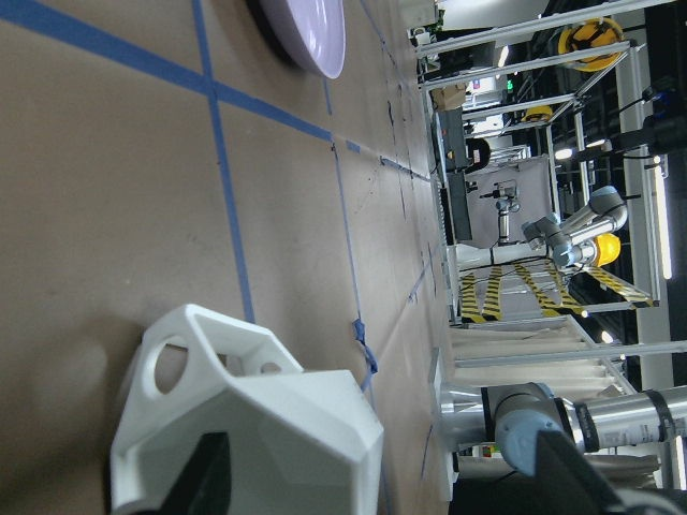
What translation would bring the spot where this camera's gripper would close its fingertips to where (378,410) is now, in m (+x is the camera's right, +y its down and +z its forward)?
(0.020, 0.102, 0.357)

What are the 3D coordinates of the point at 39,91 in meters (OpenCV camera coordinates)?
(-0.089, -0.048, 0.142)

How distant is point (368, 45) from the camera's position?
0.772m

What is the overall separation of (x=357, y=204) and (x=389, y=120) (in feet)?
1.302

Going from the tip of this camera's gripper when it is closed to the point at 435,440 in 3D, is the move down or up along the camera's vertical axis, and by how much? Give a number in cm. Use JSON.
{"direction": "down", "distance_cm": 29.5}

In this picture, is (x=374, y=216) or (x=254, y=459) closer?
(x=254, y=459)

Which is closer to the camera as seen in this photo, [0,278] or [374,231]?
[0,278]

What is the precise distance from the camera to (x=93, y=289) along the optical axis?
0.505ft

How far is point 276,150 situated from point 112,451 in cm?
21.8

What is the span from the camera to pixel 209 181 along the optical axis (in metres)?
0.234

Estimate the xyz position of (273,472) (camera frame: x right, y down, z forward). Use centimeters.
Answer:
(-2.2, 6.4, 14.6)

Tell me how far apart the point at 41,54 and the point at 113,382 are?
0.101 meters

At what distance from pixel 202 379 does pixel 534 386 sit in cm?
101.2

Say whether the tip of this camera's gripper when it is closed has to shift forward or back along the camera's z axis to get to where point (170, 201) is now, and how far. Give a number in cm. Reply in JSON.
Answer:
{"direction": "forward", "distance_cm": 3.9}

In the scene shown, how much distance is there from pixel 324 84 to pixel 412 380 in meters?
0.485

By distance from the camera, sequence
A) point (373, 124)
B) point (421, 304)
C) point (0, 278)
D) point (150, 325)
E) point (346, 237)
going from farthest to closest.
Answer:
1. point (421, 304)
2. point (373, 124)
3. point (346, 237)
4. point (150, 325)
5. point (0, 278)

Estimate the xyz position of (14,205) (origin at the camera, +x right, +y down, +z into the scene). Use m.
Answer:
(-0.088, -0.013, 0.130)

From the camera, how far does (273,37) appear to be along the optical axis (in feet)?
1.125

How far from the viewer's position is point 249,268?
0.861 feet

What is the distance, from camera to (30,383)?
12.8 centimetres

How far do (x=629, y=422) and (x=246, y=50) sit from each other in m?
0.898

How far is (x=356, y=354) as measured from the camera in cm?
46.5

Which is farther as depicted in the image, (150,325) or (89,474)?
(150,325)

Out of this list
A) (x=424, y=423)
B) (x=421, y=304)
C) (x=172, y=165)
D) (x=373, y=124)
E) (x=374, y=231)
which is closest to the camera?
(x=172, y=165)

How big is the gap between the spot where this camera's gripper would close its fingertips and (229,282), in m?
0.115

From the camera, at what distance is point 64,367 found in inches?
5.48

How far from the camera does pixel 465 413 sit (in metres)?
1.042
